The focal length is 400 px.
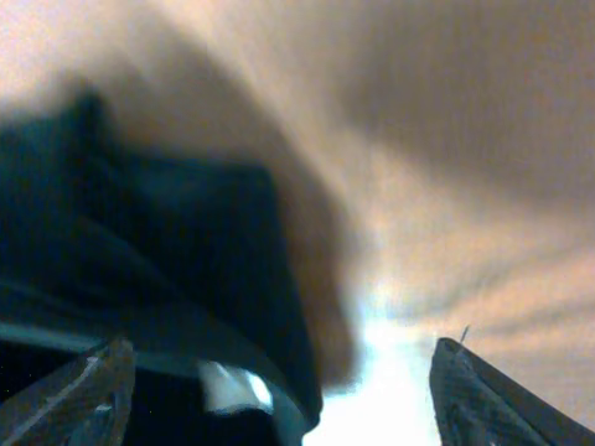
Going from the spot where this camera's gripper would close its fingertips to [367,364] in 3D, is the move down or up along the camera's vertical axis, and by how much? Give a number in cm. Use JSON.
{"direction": "down", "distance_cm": 3.4}

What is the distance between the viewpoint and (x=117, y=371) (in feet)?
0.279

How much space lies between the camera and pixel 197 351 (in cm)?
20.0

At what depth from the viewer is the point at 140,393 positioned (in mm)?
210

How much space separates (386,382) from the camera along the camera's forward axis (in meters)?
0.194

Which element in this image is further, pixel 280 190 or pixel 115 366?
pixel 280 190

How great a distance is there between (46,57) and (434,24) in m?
0.214

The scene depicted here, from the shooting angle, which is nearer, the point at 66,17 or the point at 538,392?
the point at 538,392

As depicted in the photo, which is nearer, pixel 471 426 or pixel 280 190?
pixel 471 426

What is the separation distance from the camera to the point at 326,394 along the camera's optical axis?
200 mm

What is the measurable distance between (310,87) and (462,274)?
0.374ft

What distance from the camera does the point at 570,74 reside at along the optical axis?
0.174 m

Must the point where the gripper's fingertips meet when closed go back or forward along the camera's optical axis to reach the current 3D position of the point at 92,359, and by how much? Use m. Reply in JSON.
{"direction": "back", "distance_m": 0.019}

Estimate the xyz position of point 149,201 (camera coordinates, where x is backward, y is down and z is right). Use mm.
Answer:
(-218, -12, -81)

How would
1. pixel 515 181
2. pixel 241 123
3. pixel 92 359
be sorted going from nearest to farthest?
pixel 92 359
pixel 515 181
pixel 241 123

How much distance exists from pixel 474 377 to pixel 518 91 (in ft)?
0.487

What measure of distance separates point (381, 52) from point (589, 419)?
187 mm

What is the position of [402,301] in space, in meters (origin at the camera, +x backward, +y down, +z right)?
(-0.192, 0.037, 0.049)

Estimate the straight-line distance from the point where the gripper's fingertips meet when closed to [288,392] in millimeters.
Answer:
115

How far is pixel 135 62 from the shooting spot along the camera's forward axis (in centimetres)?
21.6

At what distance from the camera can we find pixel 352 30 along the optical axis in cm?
19.2

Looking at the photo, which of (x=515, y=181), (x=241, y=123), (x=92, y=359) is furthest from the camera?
(x=241, y=123)

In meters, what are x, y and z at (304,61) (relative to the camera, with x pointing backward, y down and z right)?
(-0.197, -0.079, 0.003)

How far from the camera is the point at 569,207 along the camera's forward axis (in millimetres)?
176

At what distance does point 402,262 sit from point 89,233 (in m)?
0.168

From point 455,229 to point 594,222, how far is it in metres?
0.056

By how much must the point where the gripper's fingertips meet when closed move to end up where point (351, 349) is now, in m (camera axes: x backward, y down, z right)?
(-0.102, 0.027, 0.030)
